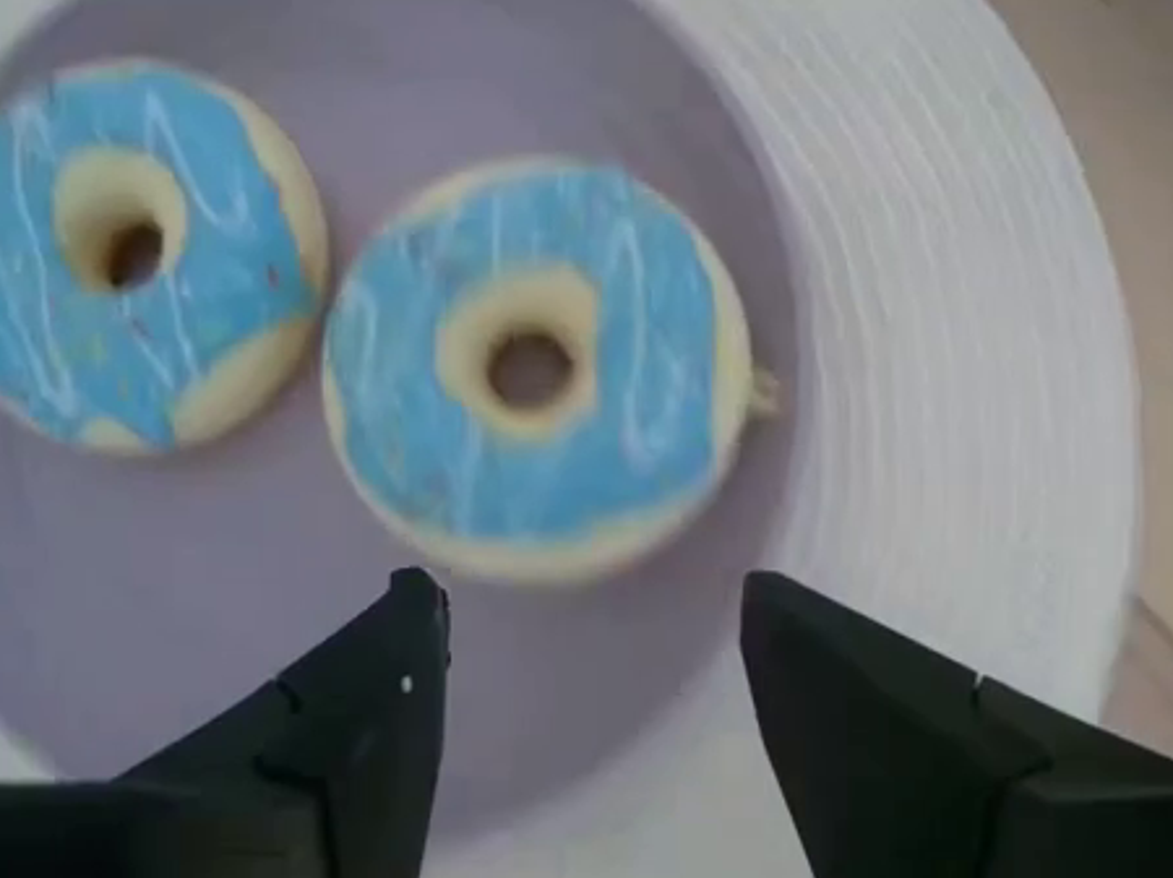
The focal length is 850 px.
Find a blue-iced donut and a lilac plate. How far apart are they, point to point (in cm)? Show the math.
Blue-iced donut: at (129, 233), depth ≈ 17.5 cm
Lilac plate: at (123, 584), depth ≈ 19.4 cm
Offset in the image plane ≈ 7.6 cm
Depth offset = 19.4 - 17.5 = 1.9 cm
Straight-line distance = sqrt(offset in the image plane^2 + depth offset^2) = sqrt(7.6^2 + 1.9^2) = 7.8 cm
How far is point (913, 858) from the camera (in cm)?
7.0
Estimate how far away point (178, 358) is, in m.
0.164
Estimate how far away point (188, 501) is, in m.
0.193
